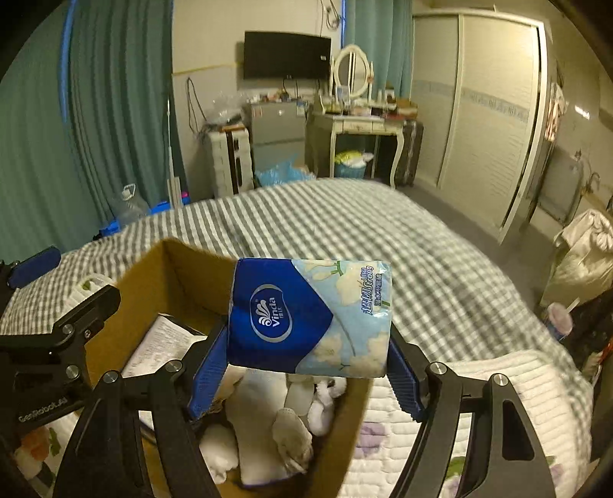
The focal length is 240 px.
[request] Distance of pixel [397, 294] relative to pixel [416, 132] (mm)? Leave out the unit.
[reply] 2183
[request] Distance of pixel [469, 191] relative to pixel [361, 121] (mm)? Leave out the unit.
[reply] 1174
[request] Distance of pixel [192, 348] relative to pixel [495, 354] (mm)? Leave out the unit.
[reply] 344
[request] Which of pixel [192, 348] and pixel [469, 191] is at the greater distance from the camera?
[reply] pixel [469, 191]
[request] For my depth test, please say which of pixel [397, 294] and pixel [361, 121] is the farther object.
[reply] pixel [361, 121]
